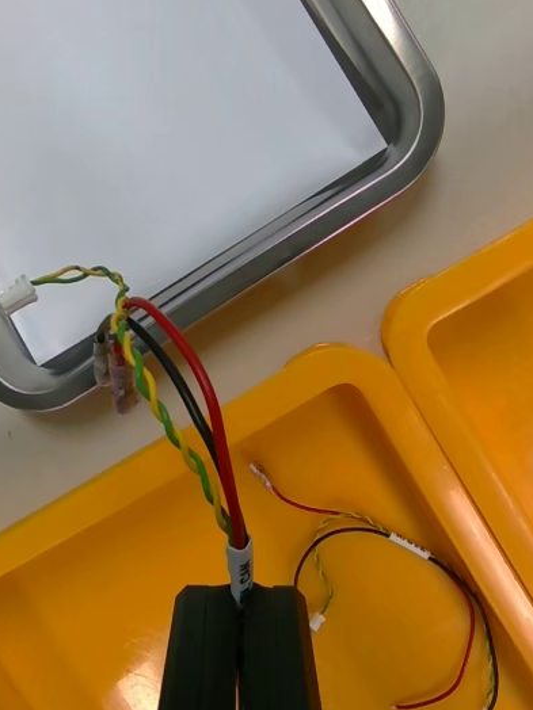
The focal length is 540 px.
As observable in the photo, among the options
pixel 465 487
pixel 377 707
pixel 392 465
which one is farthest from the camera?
pixel 377 707

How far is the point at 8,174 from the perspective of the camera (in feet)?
0.891

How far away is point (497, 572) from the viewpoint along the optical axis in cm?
22.1

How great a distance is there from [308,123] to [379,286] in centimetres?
8.7

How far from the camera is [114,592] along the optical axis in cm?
30.6

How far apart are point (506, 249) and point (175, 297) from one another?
0.483 feet

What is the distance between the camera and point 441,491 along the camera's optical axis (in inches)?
8.55

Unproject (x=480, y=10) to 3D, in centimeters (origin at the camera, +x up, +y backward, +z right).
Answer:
(16.2, -24.9, 10.0)

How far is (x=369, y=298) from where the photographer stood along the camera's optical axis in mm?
272

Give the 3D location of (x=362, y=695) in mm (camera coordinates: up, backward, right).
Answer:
(-191, -304, 54)

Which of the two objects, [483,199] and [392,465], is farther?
[392,465]

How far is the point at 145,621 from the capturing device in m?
0.307

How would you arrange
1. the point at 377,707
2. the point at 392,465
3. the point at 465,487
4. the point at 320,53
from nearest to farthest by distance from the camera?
the point at 465,487 < the point at 320,53 < the point at 392,465 < the point at 377,707

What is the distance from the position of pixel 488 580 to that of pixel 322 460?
95mm

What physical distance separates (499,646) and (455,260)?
0.206 m

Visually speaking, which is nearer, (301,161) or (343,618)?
(301,161)

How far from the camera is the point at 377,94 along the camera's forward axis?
0.822ft

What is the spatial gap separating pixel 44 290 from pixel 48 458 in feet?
0.314

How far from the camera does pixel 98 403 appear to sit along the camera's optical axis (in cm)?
29.2

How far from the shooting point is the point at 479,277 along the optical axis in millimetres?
202

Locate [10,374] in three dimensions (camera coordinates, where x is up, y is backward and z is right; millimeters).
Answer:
(-10, -266, -130)

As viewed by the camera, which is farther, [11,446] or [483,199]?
[11,446]

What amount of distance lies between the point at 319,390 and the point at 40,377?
0.495 ft
